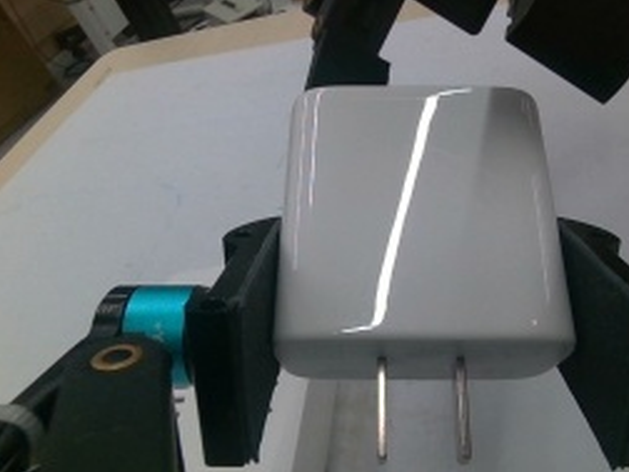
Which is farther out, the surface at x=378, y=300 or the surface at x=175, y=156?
the surface at x=175, y=156
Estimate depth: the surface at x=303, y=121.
9.2 centimetres
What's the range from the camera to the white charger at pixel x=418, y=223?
8.0 centimetres
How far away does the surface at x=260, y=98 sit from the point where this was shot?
44.6 centimetres
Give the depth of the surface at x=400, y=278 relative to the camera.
7.6 centimetres
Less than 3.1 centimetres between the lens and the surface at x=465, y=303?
nope
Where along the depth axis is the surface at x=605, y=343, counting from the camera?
6.6 centimetres
